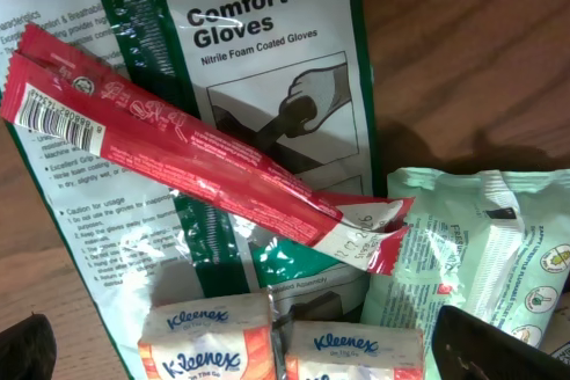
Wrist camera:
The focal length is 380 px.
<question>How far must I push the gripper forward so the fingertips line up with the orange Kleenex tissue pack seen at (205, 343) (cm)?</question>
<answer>3.6 cm more.</answer>
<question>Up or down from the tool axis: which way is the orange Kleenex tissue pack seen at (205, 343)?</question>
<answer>Shift down.</answer>
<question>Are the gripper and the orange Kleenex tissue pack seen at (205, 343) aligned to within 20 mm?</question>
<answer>no</answer>
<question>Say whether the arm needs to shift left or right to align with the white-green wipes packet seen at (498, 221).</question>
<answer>Right for the white-green wipes packet seen at (498, 221).</answer>
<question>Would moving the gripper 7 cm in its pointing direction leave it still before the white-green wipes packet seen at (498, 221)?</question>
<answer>no</answer>
